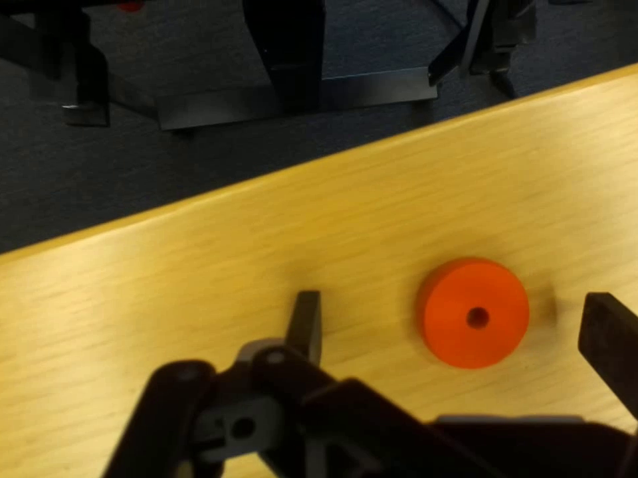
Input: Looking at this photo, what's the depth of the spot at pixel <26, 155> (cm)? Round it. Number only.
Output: 117
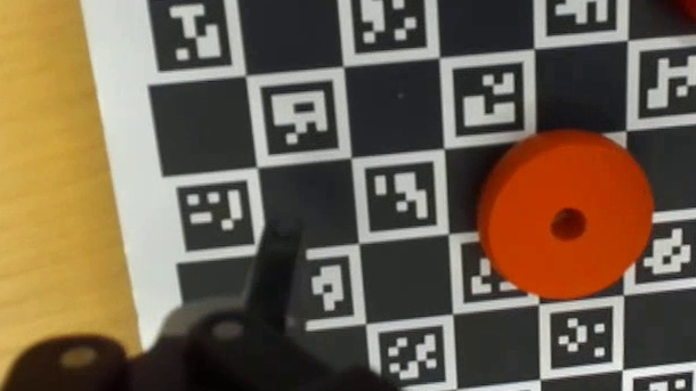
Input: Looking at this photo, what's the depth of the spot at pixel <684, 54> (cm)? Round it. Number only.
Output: 17
